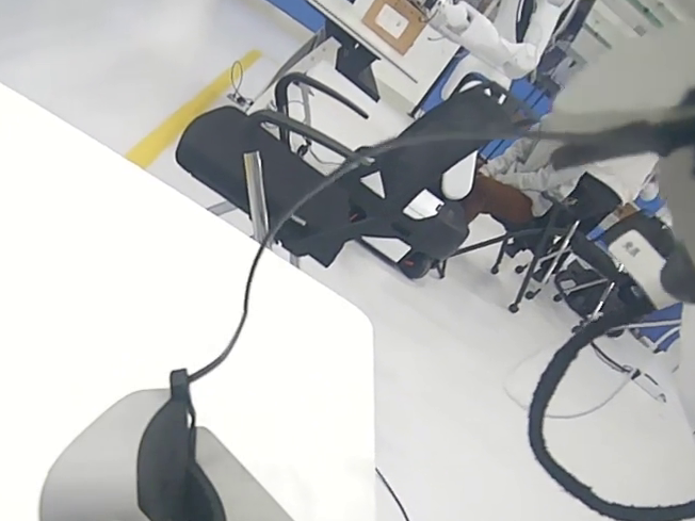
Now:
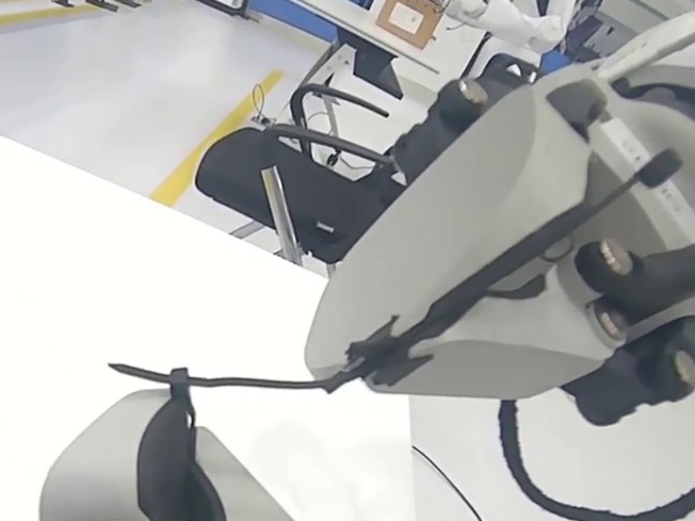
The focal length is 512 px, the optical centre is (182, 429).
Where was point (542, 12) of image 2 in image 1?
[519, 39]
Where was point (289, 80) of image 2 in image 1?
[268, 62]
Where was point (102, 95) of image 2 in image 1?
[79, 46]
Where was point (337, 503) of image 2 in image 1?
[308, 491]
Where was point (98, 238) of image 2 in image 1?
[92, 203]
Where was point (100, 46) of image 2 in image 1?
out of view
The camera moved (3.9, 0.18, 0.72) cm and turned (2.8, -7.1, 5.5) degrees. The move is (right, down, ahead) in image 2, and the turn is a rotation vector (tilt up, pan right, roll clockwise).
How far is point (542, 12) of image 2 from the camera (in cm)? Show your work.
In image 1: (519, 39)
Lens distortion: too large to triangulate
Estimated depth ≈ 170.5 cm
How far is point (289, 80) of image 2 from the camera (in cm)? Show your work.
In image 1: (268, 62)
Lens distortion: too large to triangulate
Estimated depth ≈ 377.4 cm
